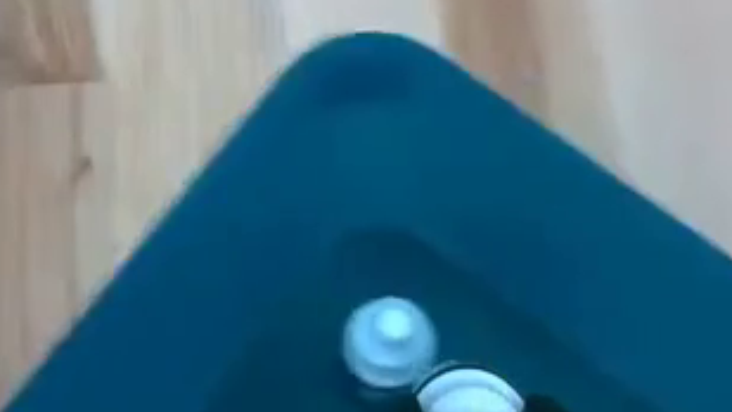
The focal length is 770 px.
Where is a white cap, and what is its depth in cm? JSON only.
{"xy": [389, 332], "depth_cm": 14.2}
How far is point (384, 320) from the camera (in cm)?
14.3
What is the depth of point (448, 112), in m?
0.147
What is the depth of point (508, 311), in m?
0.192
